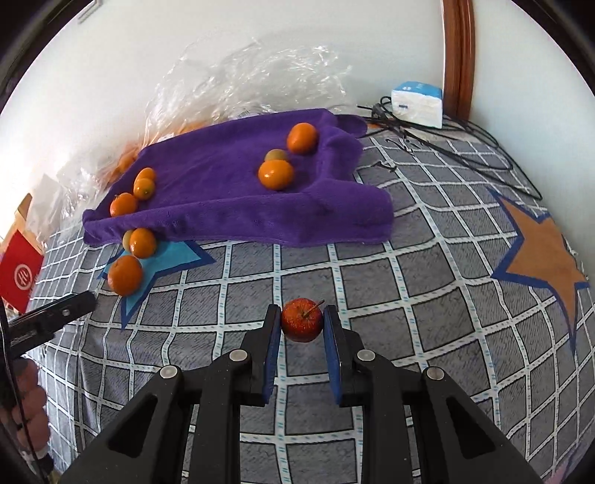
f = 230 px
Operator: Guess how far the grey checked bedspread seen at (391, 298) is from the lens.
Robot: About 14.1 centimetres
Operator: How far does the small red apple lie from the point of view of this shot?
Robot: About 10.8 centimetres
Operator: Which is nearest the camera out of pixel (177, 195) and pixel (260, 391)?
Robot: Pixel (260, 391)
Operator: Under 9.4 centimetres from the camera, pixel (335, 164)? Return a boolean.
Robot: False
